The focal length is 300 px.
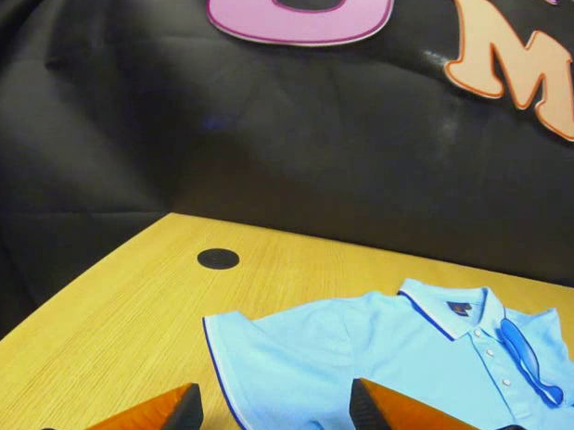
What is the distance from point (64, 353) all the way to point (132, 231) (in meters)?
0.34

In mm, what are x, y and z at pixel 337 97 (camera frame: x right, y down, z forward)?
(71, -194, 394)

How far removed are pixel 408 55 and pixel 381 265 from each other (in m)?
0.37

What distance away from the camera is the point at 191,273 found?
12.77 inches

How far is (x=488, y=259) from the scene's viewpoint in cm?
46.0

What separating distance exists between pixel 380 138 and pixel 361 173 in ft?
0.22

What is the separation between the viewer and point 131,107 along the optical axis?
399mm

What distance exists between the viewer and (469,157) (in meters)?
0.40

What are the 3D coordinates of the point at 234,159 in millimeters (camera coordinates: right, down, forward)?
(-79, -97, 440)

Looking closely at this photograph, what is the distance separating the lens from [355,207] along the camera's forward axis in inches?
17.89

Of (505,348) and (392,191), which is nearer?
(505,348)

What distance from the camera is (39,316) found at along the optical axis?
0.19 metres

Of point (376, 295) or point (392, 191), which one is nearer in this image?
point (376, 295)

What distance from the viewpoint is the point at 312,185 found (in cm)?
44.8

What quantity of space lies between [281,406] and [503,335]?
0.27 meters

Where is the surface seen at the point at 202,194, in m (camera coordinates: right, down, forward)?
(-0.136, -0.041, 0.467)

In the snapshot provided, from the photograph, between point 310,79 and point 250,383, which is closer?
point 250,383

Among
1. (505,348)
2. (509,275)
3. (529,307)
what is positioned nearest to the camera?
(505,348)

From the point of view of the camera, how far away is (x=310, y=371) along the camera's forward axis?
196 mm

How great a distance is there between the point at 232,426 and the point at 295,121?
16.19 inches

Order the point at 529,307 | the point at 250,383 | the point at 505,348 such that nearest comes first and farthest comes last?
1. the point at 250,383
2. the point at 505,348
3. the point at 529,307

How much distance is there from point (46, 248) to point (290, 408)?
564 millimetres

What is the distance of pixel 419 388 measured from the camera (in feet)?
0.60
